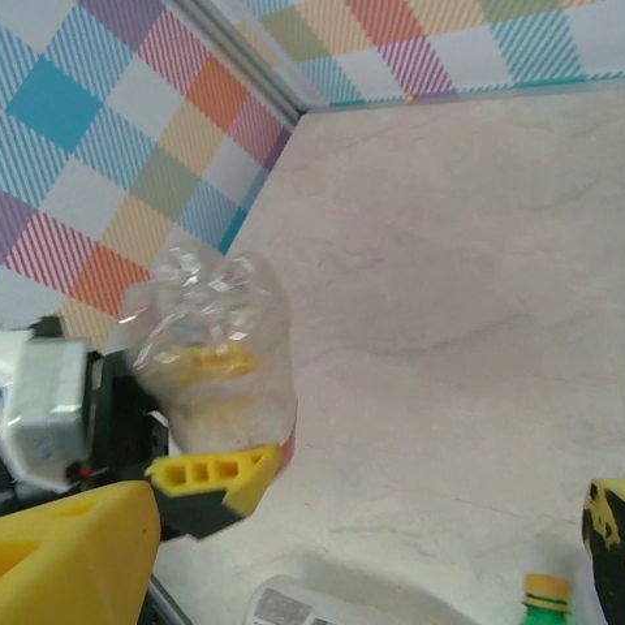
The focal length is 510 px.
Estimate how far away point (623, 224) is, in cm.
46.5
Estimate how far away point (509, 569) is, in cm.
40.0
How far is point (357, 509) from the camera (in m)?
0.499
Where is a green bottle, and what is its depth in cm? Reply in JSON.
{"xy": [544, 593], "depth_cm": 34.1}
